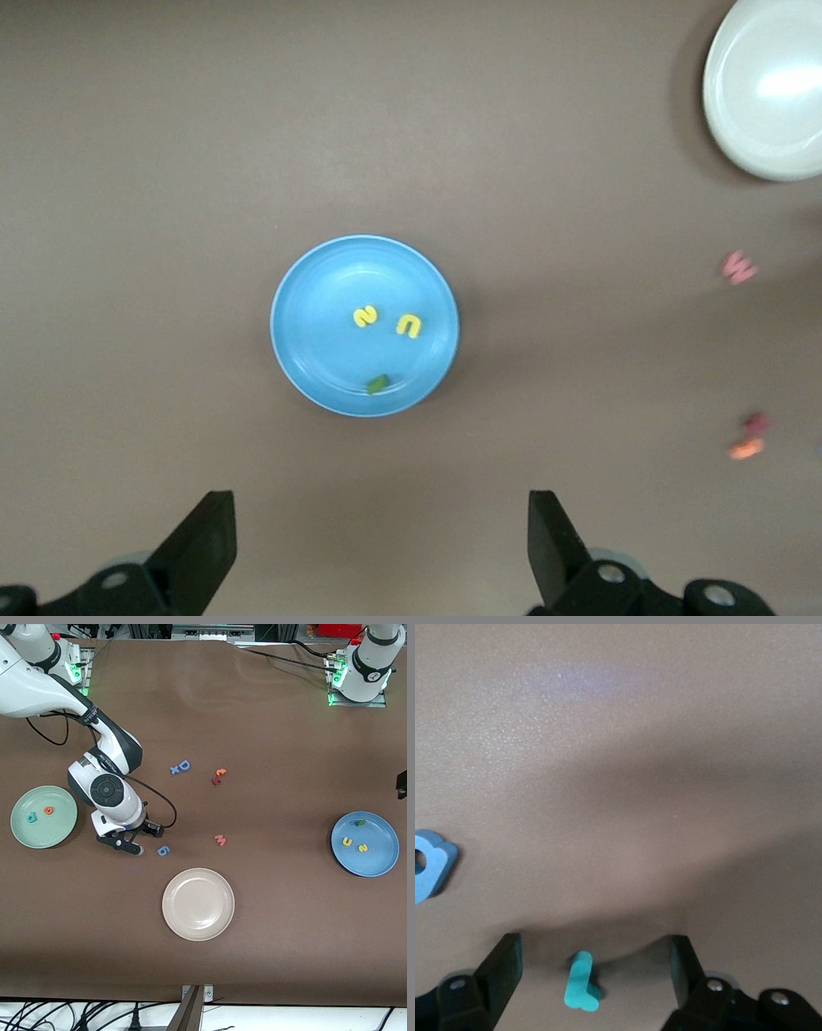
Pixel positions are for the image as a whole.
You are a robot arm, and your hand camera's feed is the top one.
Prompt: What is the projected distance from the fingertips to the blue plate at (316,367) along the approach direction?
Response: About 383mm.

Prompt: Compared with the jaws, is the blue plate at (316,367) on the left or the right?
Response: Left.

